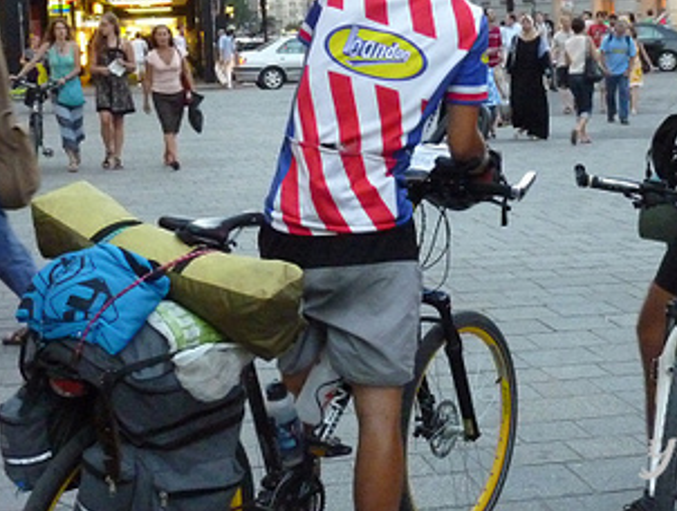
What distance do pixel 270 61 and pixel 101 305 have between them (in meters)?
35.2

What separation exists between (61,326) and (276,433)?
80 cm

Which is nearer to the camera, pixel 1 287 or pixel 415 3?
pixel 415 3

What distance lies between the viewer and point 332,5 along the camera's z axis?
344cm

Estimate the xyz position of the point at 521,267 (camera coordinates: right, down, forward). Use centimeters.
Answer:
(118, 8, 885)

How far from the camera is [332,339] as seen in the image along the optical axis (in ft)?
11.7

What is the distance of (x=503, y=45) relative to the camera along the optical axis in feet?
89.7

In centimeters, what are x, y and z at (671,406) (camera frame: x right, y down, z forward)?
(86, 39, 352)

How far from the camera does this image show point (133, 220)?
11.5 ft

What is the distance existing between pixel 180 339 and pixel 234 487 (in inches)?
16.1

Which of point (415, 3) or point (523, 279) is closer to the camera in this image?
point (415, 3)

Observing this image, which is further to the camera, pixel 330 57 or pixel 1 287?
pixel 1 287

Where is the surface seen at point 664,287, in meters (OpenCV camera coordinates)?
(0.97, 0.10, 4.07)

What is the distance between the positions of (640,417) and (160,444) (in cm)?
276

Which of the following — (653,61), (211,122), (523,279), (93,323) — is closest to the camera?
(93,323)

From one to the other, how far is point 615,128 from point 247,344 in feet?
57.4

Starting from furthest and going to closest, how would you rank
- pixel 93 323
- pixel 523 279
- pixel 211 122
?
1. pixel 211 122
2. pixel 523 279
3. pixel 93 323

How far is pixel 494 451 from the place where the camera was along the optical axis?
14.3ft

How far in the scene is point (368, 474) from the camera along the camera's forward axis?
360 cm

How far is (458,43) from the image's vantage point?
11.4ft

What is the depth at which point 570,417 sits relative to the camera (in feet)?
17.7

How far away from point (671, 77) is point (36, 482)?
32.4 m

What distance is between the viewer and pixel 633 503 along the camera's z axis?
13.8 ft
